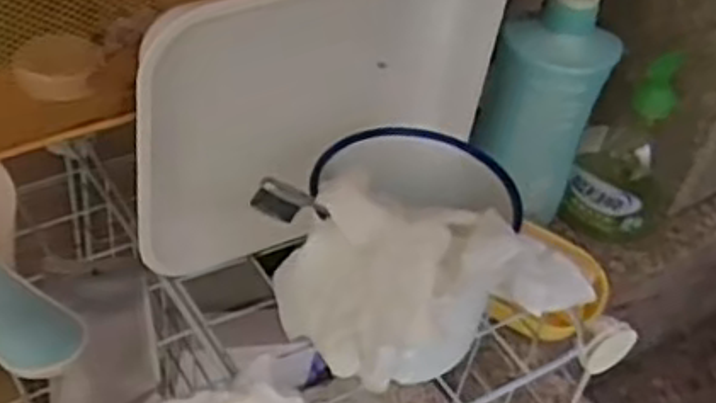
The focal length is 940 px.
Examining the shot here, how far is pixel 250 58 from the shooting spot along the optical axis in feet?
1.663

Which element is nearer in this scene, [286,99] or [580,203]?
[286,99]

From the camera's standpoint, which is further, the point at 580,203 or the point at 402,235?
the point at 580,203

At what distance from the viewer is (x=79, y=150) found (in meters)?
0.628

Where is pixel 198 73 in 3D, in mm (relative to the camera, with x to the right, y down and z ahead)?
(-82, -65, 480)

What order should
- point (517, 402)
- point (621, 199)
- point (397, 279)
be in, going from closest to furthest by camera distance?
point (397, 279) → point (517, 402) → point (621, 199)

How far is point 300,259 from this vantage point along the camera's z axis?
460 mm

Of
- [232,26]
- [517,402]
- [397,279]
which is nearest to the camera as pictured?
[397,279]

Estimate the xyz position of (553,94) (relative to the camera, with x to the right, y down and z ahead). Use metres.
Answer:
(0.143, -0.079, 0.710)

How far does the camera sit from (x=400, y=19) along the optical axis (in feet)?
1.852

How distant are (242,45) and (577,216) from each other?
39.9cm

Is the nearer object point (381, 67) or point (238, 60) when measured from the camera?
point (238, 60)

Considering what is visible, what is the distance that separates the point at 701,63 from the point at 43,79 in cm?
50.5

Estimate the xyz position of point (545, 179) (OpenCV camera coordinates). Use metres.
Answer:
(0.148, -0.018, 0.768)

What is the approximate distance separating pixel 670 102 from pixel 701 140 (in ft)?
0.189

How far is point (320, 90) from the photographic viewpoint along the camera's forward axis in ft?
1.866

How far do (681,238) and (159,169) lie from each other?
51.0 cm

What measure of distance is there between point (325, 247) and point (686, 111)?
44.6cm

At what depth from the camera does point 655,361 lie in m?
1.007

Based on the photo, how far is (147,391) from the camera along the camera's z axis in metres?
0.472

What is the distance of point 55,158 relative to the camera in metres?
0.647

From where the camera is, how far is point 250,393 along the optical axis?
1.567ft
